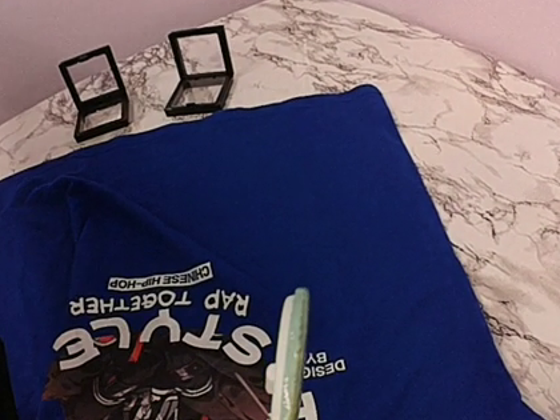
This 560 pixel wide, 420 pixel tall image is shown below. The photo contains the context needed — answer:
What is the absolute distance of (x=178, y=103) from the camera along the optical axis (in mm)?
531

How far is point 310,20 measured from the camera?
653 mm

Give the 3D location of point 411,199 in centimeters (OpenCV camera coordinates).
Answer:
(10.8, -0.9, 36.4)

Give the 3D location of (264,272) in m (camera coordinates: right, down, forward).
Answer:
(-0.011, 0.046, 0.332)

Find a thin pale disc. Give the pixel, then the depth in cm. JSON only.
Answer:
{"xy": [288, 362], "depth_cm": 8.7}

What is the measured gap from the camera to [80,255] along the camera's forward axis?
14.34 inches

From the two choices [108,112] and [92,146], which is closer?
[92,146]

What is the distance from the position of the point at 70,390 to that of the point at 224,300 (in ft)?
0.42

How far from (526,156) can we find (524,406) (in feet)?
0.80

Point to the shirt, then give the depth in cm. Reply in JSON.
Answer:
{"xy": [286, 192], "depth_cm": 39.0}

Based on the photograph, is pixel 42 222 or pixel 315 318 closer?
pixel 315 318

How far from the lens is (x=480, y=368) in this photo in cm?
25.5

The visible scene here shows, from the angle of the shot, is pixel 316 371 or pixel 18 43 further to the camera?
pixel 18 43

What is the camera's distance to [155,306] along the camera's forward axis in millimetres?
323

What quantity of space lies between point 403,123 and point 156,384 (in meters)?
0.33

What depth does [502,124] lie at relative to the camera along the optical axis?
42.2 centimetres

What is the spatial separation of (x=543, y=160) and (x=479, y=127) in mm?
75

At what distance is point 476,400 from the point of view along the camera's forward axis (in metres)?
0.24

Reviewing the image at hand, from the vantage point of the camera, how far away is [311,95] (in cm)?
49.4
